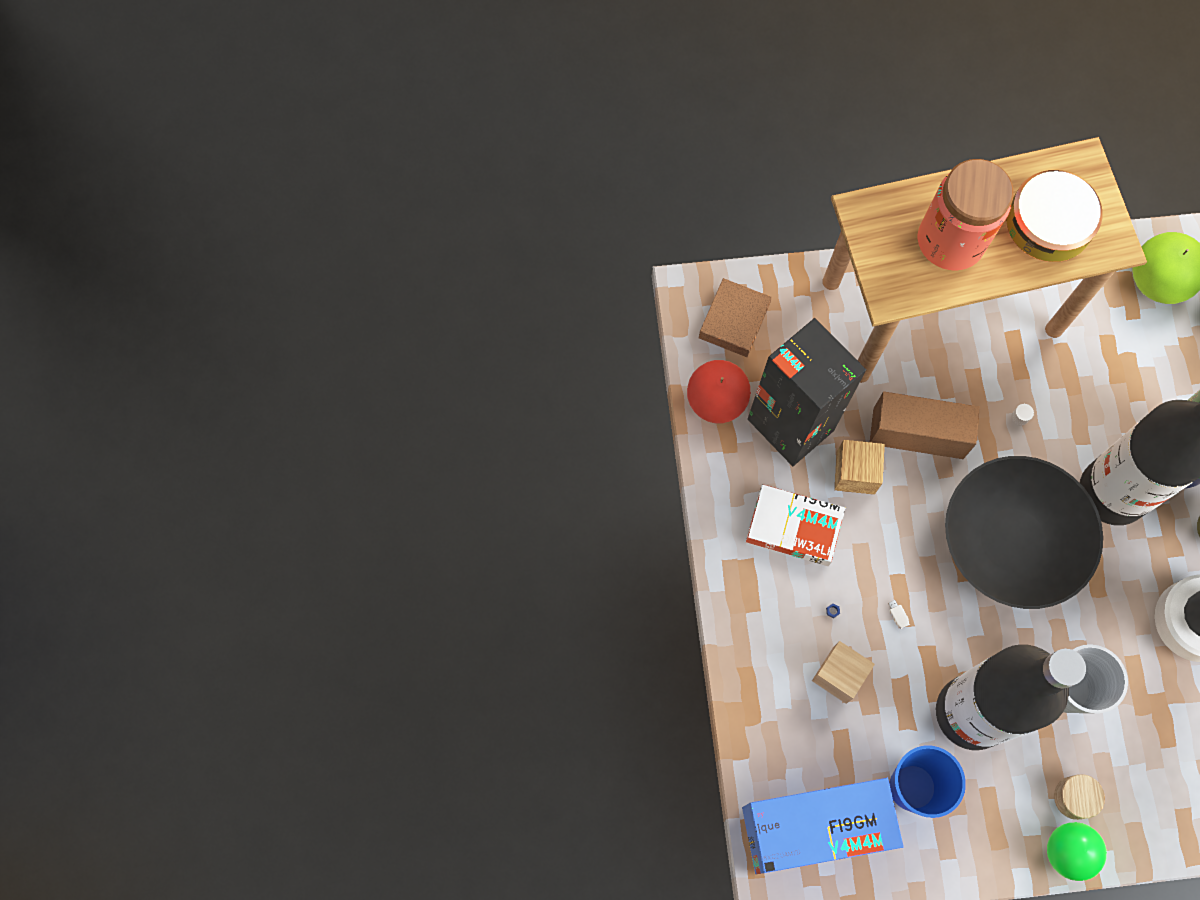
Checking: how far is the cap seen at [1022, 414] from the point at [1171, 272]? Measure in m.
Looks like 0.22 m.
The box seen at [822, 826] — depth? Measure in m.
I'd estimate 1.35 m.
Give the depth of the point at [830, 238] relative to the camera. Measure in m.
About 2.31 m from the camera.
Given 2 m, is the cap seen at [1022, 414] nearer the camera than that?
yes
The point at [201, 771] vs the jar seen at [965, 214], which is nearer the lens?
Looks like the jar seen at [965, 214].
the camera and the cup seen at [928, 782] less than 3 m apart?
yes
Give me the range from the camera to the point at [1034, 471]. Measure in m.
Its depth is about 1.51 m.
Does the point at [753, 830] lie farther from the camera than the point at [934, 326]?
no
